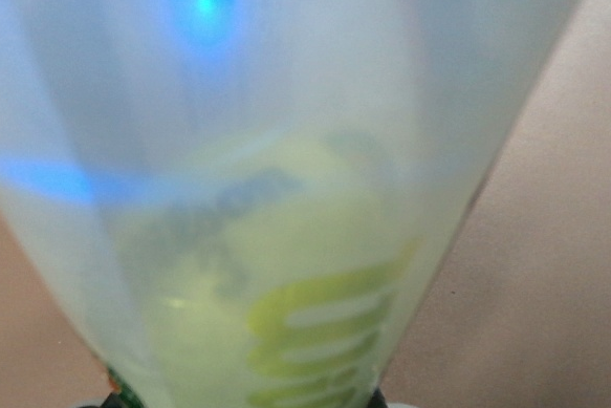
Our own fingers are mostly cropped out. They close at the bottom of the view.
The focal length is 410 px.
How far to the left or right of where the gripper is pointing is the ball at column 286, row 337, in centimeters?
Right 1.3 cm.
